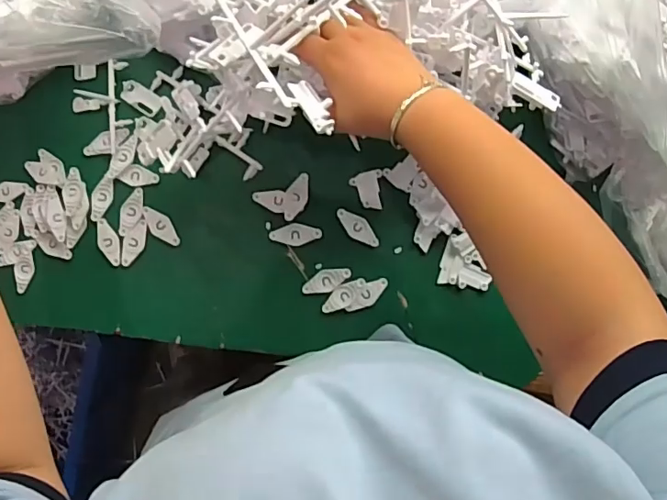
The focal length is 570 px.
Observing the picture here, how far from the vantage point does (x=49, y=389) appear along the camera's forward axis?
3.428 ft

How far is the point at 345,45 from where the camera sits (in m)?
0.431

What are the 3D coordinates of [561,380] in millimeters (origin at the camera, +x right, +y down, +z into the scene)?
(148, 75, 332)

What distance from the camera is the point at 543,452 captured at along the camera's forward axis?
0.751ft

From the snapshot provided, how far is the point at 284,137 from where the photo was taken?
1.980 feet

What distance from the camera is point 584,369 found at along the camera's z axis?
1.013ft

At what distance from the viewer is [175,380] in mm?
1298

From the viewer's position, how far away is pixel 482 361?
0.643m

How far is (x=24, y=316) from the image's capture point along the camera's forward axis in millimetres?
574

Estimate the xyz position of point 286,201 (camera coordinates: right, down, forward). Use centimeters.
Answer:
(-4.9, -5.1, 60.5)

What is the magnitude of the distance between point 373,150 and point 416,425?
1.333 feet

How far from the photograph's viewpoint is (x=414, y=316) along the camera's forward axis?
632 millimetres

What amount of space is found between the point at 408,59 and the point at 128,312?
1.292 ft

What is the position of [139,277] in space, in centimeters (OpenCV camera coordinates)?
(-21.1, 2.8, 59.0)
